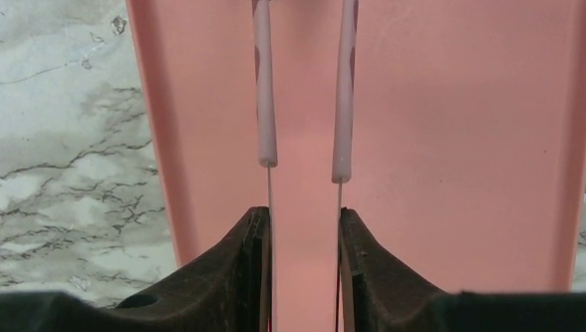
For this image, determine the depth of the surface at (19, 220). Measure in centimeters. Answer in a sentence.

It's roughly 24.1 centimeters from the lens.

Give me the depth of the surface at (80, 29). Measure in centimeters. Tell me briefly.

21.0 centimeters, roughly.

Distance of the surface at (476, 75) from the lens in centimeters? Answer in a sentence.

Its depth is about 21.4 centimeters.

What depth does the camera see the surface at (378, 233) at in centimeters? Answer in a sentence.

I'd say 24.2 centimeters.

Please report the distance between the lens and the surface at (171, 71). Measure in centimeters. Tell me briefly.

21.2 centimeters from the camera.

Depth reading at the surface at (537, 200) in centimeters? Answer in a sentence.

It's roughly 23.5 centimeters from the lens.

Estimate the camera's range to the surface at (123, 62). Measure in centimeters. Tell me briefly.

Maybe 21.5 centimeters.

